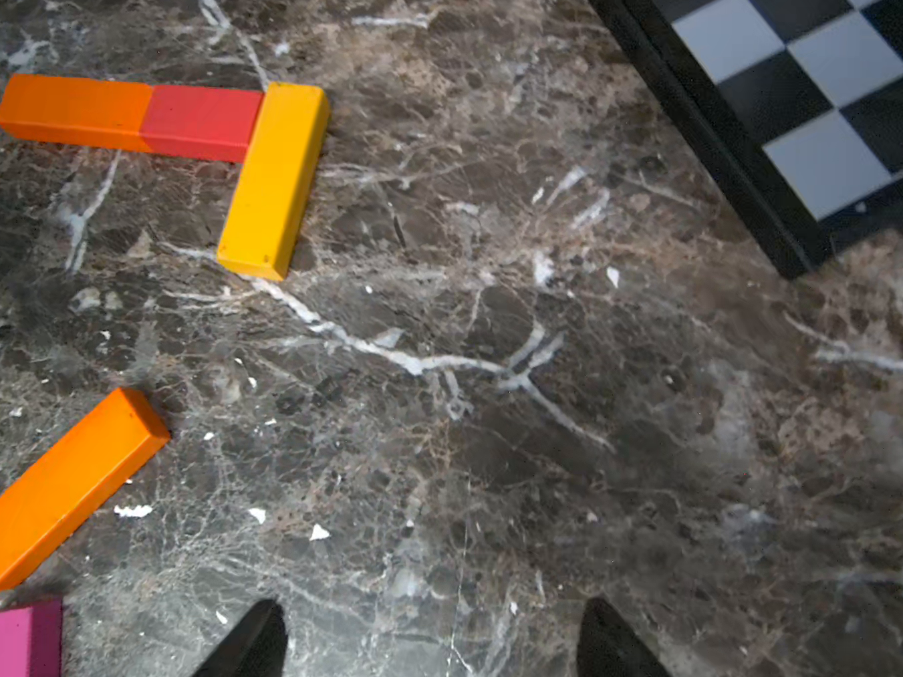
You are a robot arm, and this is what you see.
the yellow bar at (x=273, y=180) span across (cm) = 3
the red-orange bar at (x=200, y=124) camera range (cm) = 22
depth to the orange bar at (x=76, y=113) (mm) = 235
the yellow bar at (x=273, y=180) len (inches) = 4
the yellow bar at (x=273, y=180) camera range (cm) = 21
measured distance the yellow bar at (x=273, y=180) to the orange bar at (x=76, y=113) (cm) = 12
